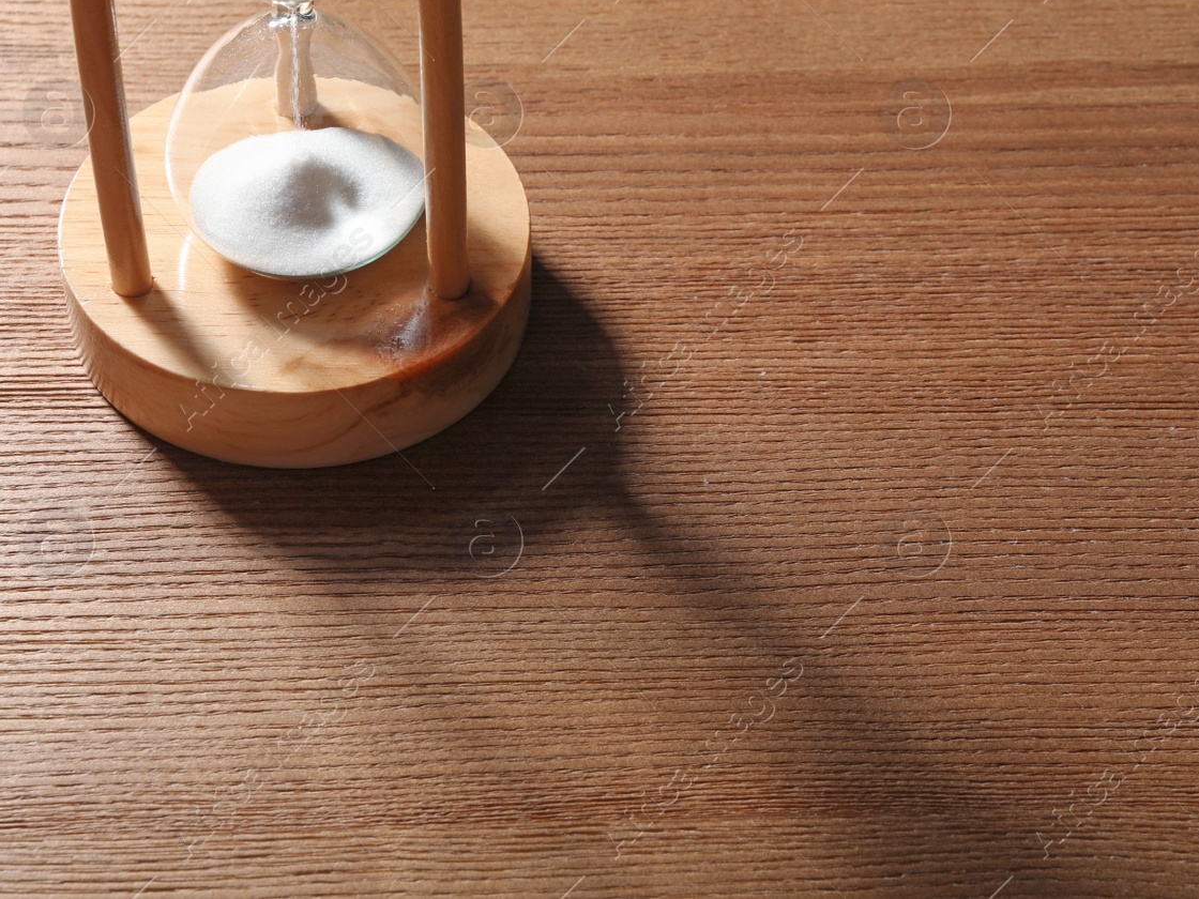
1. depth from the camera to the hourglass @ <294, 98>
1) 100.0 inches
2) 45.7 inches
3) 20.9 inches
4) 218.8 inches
3
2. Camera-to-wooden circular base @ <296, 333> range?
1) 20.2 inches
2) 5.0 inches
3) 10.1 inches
1
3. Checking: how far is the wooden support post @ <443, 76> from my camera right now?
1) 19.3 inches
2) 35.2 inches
1
